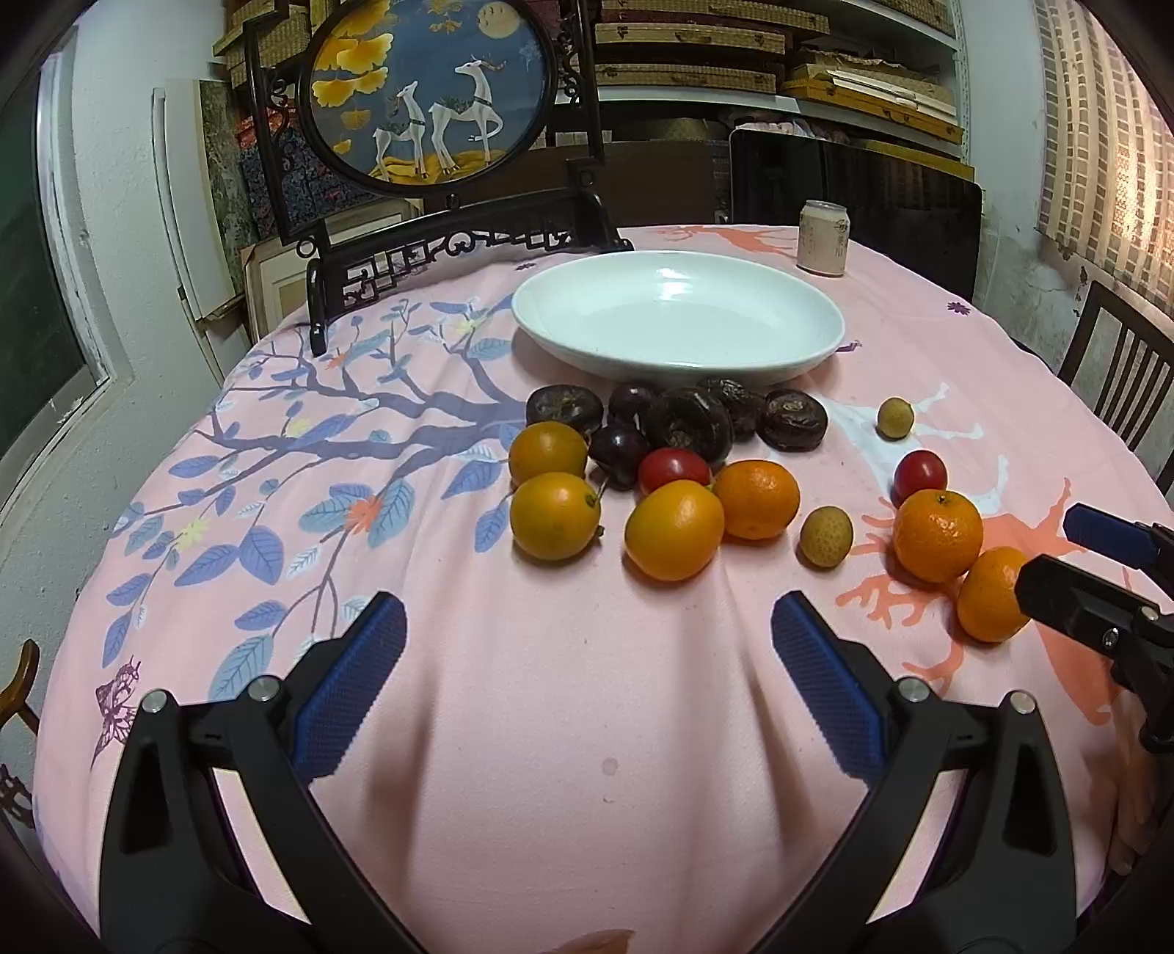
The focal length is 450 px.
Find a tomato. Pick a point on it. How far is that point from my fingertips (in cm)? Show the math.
Where the fingertips would meet: pixel (586, 583), depth ≈ 13.1 cm
Tomato: pixel (671, 469), depth ≈ 19.1 cm
Forward = object depth − fingertip depth = 19.1 − 13.1 = 6.0 cm
Right of the fingertips ≈ 3.6 cm
Down from the fingertips ≈ -3.3 cm
Distance = √(forward² + right² + down²) = √(6.0² + 3.6² + (-3.3)²) = 7.7 cm
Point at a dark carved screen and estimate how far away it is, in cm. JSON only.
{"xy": [428, 95], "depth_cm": 35.2}
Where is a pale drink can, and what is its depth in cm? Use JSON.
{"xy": [823, 237], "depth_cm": 43.4}
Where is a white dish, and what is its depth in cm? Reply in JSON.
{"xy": [680, 318], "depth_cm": 35.5}
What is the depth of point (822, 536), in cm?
16.5
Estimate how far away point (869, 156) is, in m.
0.873
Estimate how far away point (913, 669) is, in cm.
12.6
